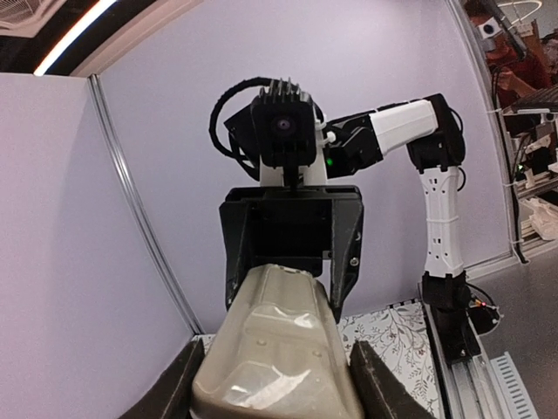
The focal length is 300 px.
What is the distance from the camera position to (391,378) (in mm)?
66

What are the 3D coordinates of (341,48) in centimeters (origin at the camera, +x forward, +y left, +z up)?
(62.2, -15.2, 36.8)

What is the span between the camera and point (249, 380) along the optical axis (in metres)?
0.069

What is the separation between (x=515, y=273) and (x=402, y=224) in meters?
0.328

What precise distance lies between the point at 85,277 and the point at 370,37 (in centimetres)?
91.2

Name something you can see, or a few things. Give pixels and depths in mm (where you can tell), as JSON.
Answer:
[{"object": "lit linear ceiling light", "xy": [75, 32], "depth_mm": 1660}, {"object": "ceiling vent grille", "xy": [30, 13]}]

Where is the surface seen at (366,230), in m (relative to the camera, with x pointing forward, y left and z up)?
(0.718, -0.225, -0.061)

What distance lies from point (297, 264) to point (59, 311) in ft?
2.110

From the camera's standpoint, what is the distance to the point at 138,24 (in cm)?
189.0

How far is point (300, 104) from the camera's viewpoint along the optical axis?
0.528 ft

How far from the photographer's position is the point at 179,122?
30.78 inches

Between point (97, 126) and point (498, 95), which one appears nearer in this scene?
point (498, 95)

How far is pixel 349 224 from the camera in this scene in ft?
0.585

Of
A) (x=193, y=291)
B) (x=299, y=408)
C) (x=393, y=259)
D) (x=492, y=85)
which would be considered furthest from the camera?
(x=193, y=291)

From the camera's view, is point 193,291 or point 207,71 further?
point 193,291

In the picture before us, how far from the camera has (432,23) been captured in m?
0.543

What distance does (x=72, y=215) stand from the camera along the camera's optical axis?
25.78 inches

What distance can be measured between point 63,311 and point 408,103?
0.816 m
